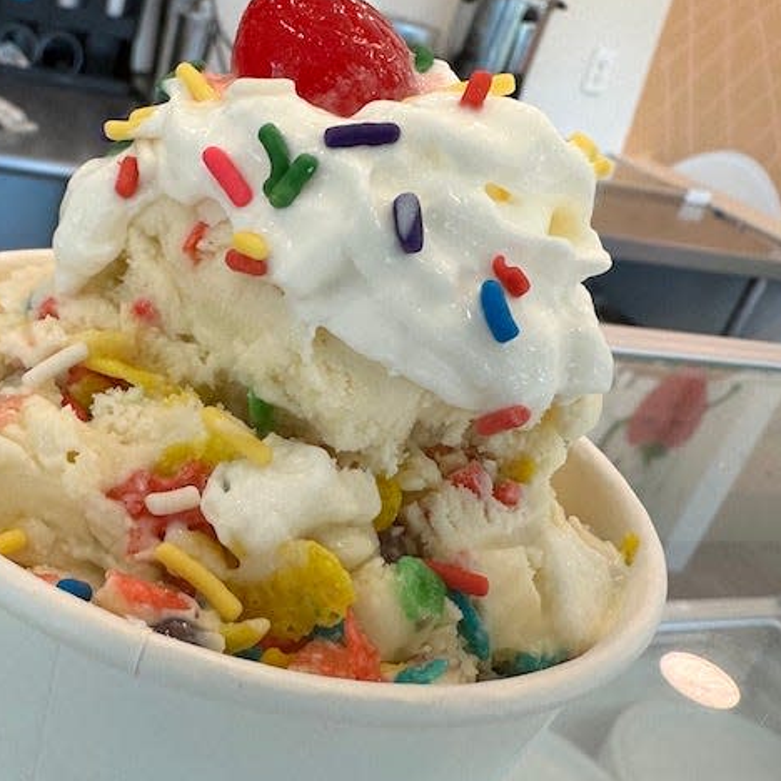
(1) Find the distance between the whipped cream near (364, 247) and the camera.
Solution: About 17.0 cm.
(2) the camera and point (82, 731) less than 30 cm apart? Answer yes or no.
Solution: yes
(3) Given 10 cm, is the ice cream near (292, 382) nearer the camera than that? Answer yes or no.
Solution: no
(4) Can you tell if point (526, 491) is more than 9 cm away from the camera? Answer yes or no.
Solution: yes
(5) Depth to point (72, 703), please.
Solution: 16.2 cm or so.
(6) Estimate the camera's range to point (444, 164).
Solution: I'd estimate 17.4 cm.
